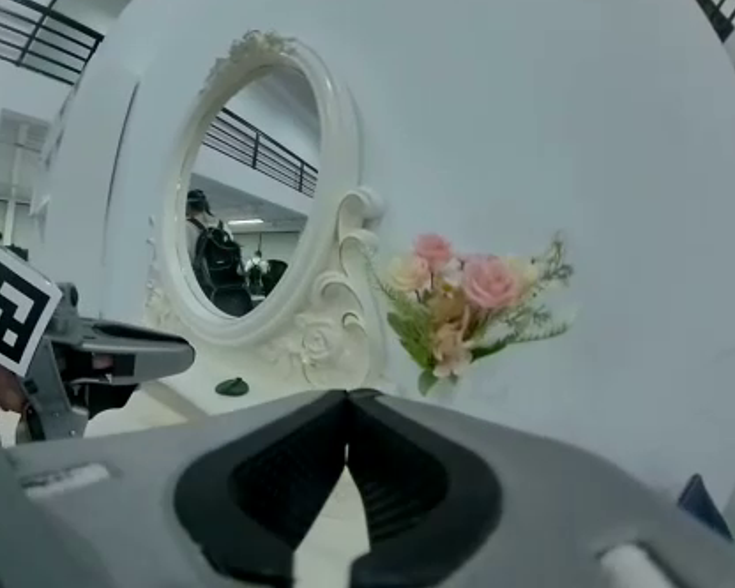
camera to the spot at pixel column 564, row 177 distance pls
Report lengths in meters. -> Around 0.303 metres.
From the camera's point of view, which is nearer: the spot at pixel column 182, row 318 or the spot at pixel column 331, row 41? -> The spot at pixel column 331, row 41.
I want to know how far the spot at pixel column 311, row 87 is from the camera. Report lengths in meters. -> Around 0.381 metres.
Could you estimate how far the spot at pixel column 548, row 193 is from the camera, in meters? -> Around 0.313 metres.
What's the straight distance from the spot at pixel column 182, row 318 over to the spot at pixel column 548, row 193, in meters? -> Around 0.720 metres.
Need depth of the spot at pixel column 350, row 263 from the camera. Report lengths in meters. -> Around 0.388 metres.
Say the depth of the spot at pixel column 188, row 387. Report lengths in meters. -> Around 0.391 metres.
